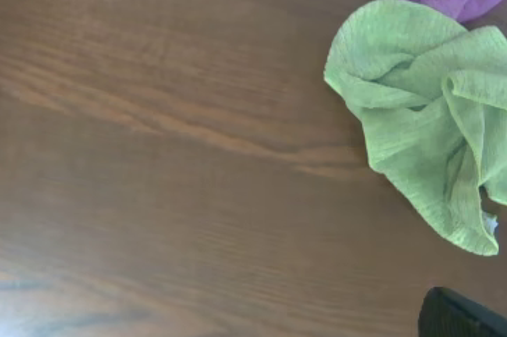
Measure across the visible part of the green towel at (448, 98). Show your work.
Actual size ~ 25.3 cm
Edge pixels: (396, 0), (503, 203)
Size in the image = sqrt((503 - 396)**2 + (203 - 0)**2) = 229 px
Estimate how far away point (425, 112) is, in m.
0.45
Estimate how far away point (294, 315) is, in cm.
45.1
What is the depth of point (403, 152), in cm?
46.9
